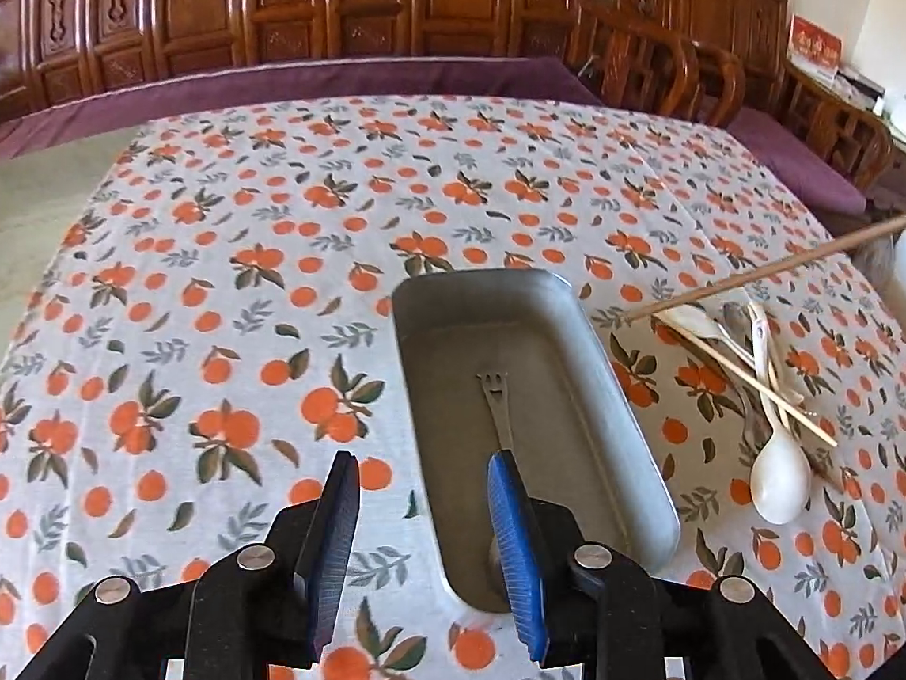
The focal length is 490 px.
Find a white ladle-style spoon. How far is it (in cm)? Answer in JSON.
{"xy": [780, 471], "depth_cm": 25.2}
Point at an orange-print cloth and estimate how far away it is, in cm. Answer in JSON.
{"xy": [204, 339], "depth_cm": 33.1}
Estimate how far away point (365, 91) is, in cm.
92.1
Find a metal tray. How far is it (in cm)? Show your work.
Pixel: (582, 453)
Edge pixels: (419, 455), (624, 399)
Span in pixels = sqrt((624 - 419)^2 + (455 - 399)^2) = 213 px
Actual span ≈ 12.5 cm
Distance = focal length * actual span / span in pixels = 490 * 12.5 / 213 = 28.8 cm
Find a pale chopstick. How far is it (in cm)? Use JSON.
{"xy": [749, 378], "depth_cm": 31.2}
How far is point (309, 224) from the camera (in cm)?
42.5
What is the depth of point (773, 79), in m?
1.167
